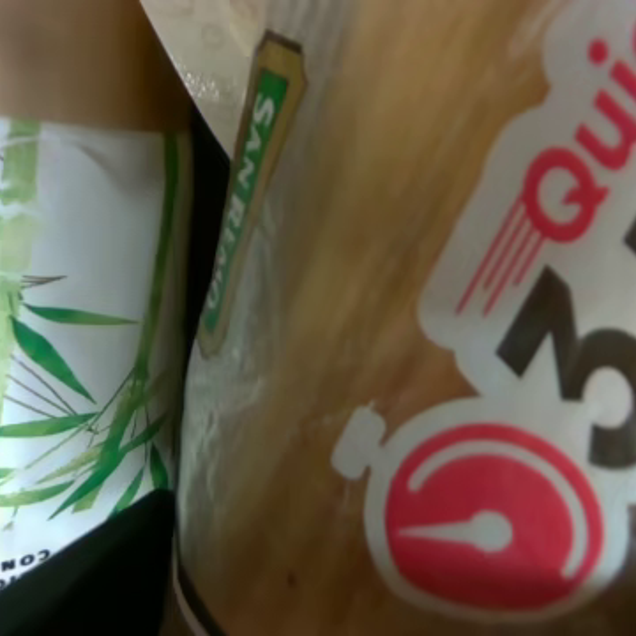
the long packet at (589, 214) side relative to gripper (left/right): right
